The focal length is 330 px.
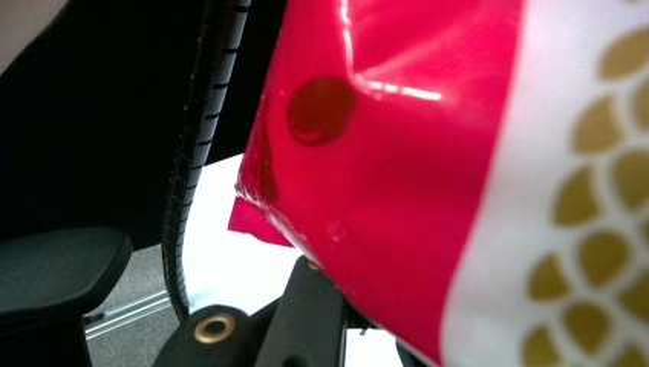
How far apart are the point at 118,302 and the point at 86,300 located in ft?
3.785

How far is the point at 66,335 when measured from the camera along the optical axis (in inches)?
11.37

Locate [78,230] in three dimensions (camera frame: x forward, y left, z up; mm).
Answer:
(291, 216, -41)

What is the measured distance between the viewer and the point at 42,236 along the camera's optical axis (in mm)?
284

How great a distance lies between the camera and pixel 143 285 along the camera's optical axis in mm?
1226

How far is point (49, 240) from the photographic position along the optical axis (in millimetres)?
278

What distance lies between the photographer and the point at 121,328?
1078 mm

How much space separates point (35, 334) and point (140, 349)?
88.4cm

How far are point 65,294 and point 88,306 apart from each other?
0.056 ft

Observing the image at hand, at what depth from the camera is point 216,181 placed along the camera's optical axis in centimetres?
39.5

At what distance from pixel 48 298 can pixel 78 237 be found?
0.226 ft

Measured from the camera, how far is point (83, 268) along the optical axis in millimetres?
251

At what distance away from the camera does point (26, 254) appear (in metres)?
0.262

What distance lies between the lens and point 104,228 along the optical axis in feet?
0.962

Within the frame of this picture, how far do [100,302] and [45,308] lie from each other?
32mm

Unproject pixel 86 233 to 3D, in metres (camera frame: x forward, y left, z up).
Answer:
(0.287, 0.206, -0.043)

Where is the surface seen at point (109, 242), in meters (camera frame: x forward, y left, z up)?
(0.277, 0.180, -0.050)
